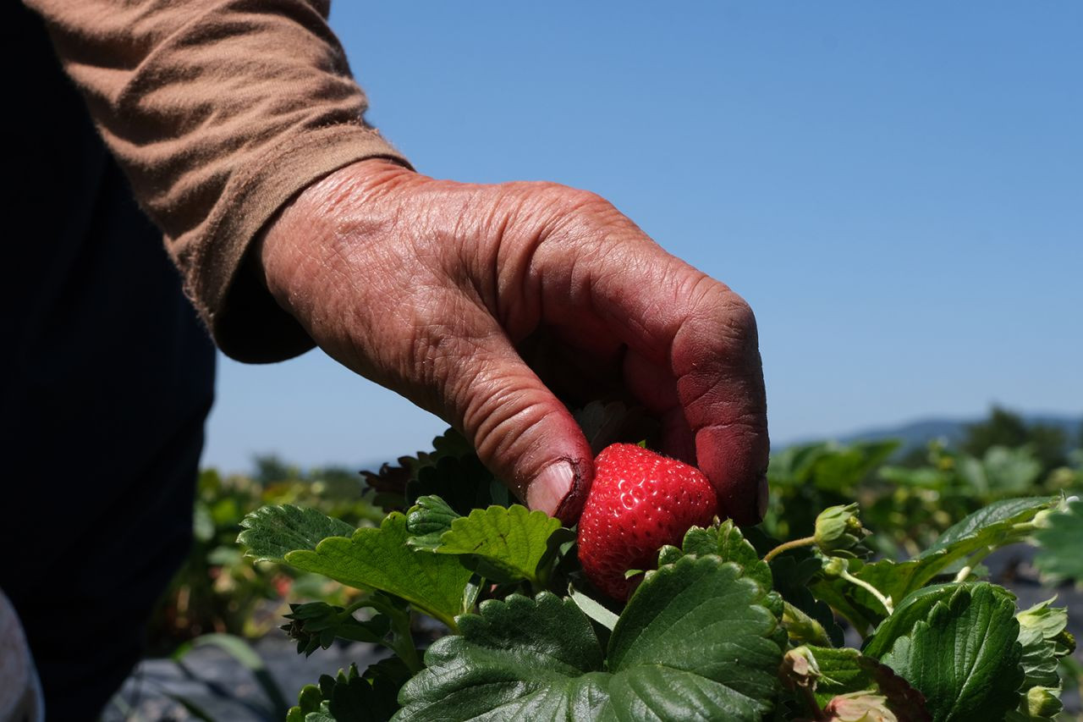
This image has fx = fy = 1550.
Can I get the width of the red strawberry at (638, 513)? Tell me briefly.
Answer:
Something like 3.7cm.
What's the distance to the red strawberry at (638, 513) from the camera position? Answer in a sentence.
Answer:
The depth is 38.6cm.
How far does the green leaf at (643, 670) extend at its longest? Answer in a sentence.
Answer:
I make the green leaf at (643, 670) about 8.2cm.
